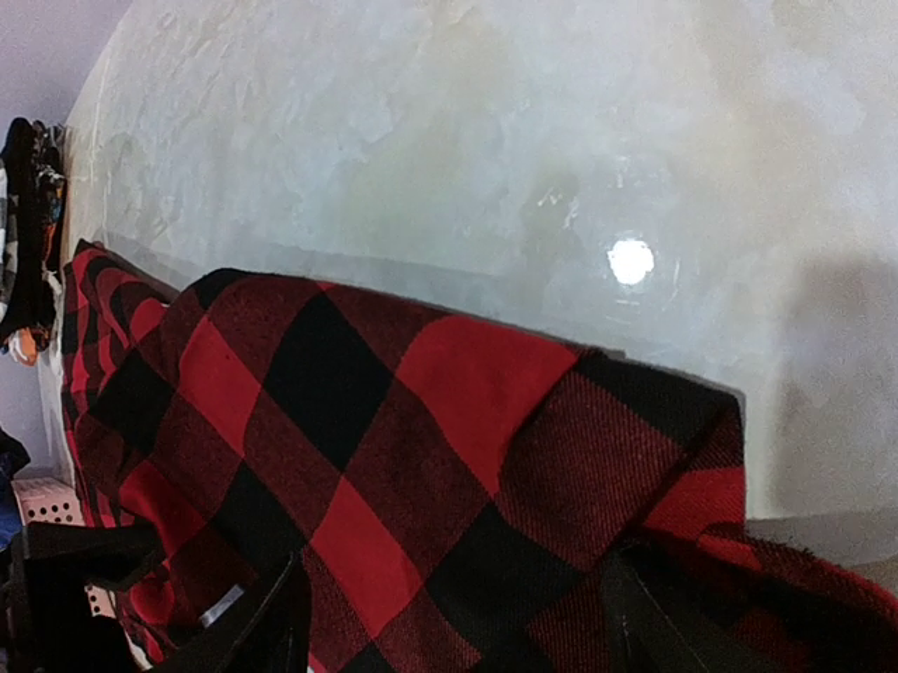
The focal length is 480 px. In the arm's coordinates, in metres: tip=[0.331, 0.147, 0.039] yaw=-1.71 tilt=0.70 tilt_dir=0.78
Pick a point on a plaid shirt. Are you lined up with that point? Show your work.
Plaid shirt: pixel (453, 466)
Where the gripper would land if lowered straight down: (479, 563)
Gap right in the image ≈ -0.007 m
Gap up in the image ≈ 0.023 m
Image right, in the arm's axes = (cos(yaw), sin(yaw)) = (cos(-1.71), sin(-1.71)) = (-0.139, -0.990)
Image up, in the arm's axes = (-sin(yaw), cos(yaw)) = (0.990, -0.139)
Move = gap right * image right + gap up * image up = -0.007 * (-0.139, -0.990) + 0.023 * (0.990, -0.139) = (0.024, 0.004) m
Goal = tip + move = (0.331, 0.147) + (0.024, 0.004) = (0.355, 0.151) m
Length of the move = sqrt(0.024^2 + 0.004^2) = 0.024 m
Lined up (within 0.02 m)? 0.024 >= 0.02, so no
